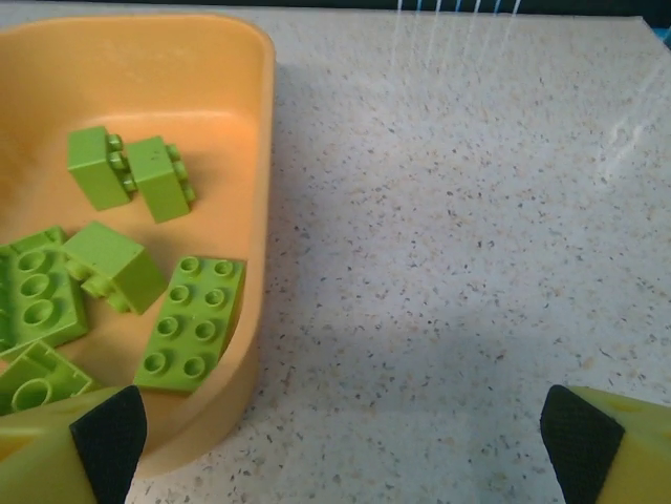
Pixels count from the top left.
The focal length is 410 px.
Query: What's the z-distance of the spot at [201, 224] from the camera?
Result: Approx. 0.222 meters
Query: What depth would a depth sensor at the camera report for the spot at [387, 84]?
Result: Approx. 0.314 meters
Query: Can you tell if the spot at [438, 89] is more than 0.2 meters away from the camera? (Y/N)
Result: Y
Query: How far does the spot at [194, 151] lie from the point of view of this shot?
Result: Approx. 0.255 meters
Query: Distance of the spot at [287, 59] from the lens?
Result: Approx. 0.335 meters
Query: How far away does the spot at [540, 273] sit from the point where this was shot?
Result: Approx. 0.210 meters
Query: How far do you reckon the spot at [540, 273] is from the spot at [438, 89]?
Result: Approx. 0.171 meters
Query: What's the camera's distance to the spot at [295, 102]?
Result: Approx. 0.298 meters
